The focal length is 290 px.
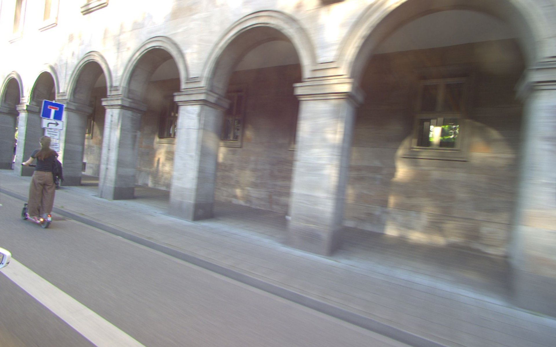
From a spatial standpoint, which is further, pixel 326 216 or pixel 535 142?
pixel 326 216

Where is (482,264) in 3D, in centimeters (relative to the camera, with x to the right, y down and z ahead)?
(424, 168, 597)

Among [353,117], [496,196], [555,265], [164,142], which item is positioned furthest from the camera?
[164,142]

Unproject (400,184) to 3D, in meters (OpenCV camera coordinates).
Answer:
(3.37, 0.07, 7.94)

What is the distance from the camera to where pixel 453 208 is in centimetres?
729

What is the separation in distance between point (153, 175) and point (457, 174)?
1213 centimetres

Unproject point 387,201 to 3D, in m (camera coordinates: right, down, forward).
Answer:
(3.08, 0.55, 8.11)

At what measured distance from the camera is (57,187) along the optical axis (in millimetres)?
5721

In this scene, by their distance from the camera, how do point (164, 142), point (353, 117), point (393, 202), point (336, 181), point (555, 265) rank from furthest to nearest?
point (164, 142)
point (393, 202)
point (353, 117)
point (336, 181)
point (555, 265)

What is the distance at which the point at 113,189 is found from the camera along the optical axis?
9.03 m

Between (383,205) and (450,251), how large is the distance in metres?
1.96

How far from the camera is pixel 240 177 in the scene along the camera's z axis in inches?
427

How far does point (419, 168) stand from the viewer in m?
7.72

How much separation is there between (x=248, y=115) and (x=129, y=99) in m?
3.98

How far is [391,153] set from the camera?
8.11m

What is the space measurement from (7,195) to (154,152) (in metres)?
5.63

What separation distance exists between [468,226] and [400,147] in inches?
100

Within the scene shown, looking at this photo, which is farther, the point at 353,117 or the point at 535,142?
the point at 353,117

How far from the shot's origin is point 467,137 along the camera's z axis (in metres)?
7.17

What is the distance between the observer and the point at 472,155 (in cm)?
710

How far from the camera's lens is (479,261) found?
20.1 ft

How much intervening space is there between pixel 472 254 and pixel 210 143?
6.93 m
